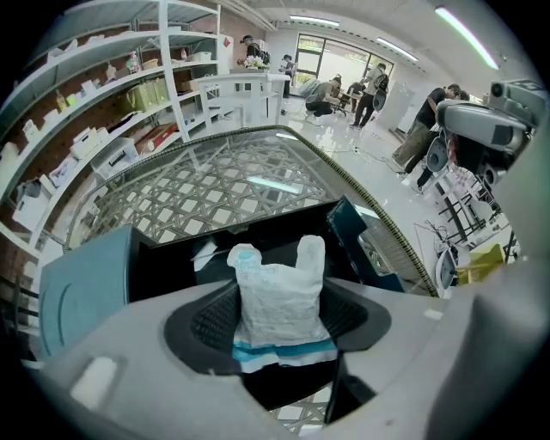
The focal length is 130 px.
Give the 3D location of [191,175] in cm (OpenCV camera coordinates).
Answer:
(-16.0, -7.7, 20.9)

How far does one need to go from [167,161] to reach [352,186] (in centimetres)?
37.9

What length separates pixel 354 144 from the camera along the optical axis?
1868 millimetres

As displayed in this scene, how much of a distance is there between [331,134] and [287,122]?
2.676 ft

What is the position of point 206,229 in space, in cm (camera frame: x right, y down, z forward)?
(-9.5, 1.7, 16.1)

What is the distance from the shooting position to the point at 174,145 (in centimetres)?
139.2

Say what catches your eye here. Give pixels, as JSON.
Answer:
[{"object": "box", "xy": [171, 257]}, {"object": "packet", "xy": [279, 292]}]

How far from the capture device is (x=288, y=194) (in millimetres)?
209

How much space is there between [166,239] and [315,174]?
27.0 cm

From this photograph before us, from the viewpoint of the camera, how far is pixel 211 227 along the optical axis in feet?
0.543

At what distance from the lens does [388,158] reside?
183.1 centimetres

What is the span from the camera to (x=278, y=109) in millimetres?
1313

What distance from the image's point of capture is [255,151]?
0.862ft

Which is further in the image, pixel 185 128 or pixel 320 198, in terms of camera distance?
pixel 185 128

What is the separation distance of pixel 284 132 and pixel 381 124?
5.577m

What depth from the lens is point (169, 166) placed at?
214 millimetres

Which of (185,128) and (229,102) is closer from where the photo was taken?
(229,102)

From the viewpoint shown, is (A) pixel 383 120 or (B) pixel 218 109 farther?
(A) pixel 383 120
